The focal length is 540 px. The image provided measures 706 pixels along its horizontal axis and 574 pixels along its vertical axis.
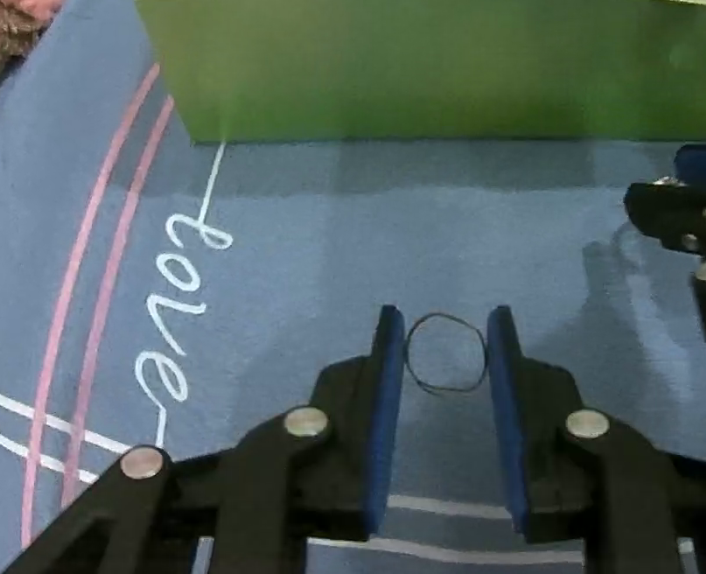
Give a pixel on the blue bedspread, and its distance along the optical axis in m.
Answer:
(285, 242), 0.183 m

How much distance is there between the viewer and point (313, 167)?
0.194m

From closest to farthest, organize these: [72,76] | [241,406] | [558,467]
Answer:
[558,467] < [241,406] < [72,76]

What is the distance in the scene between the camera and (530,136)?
0.629 feet

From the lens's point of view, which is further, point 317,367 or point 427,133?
point 427,133

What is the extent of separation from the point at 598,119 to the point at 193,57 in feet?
0.483

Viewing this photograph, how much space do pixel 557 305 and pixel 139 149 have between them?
17.0 centimetres

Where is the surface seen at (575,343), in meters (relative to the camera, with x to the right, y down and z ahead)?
(0.070, 0.020, 0.162)

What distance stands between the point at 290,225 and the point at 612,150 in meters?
0.127

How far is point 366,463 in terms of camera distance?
7.9 centimetres

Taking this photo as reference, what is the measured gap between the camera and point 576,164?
0.187 meters

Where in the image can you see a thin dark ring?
(444,317)

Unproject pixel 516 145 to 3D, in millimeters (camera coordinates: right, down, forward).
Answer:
(62, -53, 192)

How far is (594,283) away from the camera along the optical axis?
169 mm

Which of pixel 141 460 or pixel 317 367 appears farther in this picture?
pixel 317 367

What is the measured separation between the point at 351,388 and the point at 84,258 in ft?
0.450

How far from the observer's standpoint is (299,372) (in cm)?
16.6

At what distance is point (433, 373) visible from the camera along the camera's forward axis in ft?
0.532

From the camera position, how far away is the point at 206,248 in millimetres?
184
